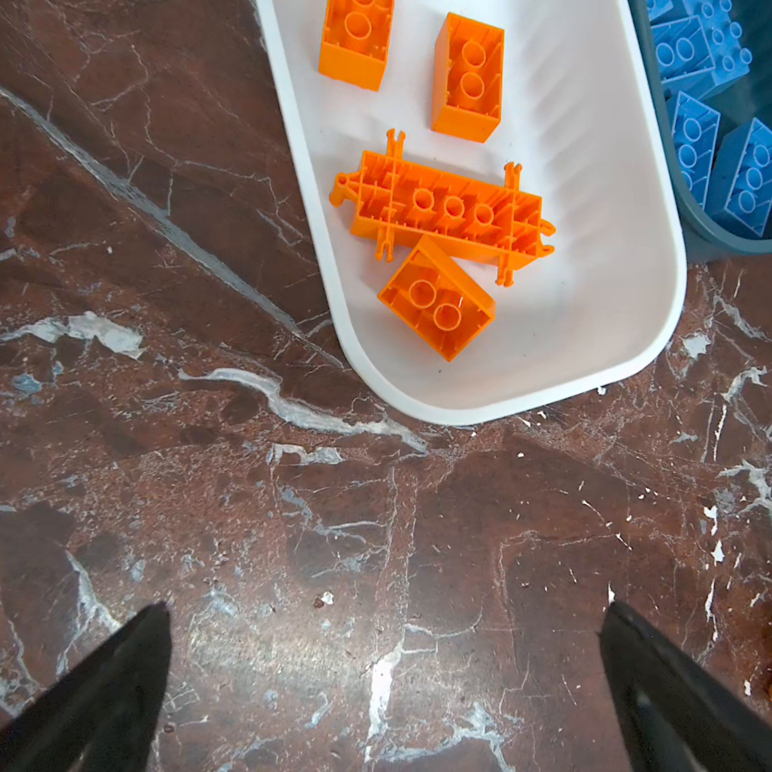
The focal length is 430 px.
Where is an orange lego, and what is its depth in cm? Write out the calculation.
Pixel: (483, 220)
Edge pixels: (335, 180), (540, 238)
Apparent size = √((540 − 335)² + (238 − 180)²) = 213 px
Real size ≈ 10.8 cm
Distance from the camera = focal length × real size ÷ apparent size = 430 × 10.8 ÷ 213 = 21.8 cm
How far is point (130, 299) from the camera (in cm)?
19.9
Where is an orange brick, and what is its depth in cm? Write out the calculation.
Pixel: (431, 293)
Edge pixels: (401, 264), (477, 334)
Apparent size = √((477 − 401)² + (334 − 264)²) = 103 px
Real size ≈ 4.8 cm
Distance from the camera = focal length × real size ÷ apparent size = 430 × 4.8 ÷ 103 = 20.0 cm
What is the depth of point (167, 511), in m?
0.198
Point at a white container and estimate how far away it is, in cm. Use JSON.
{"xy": [590, 307], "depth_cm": 23.8}
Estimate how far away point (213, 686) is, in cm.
19.9
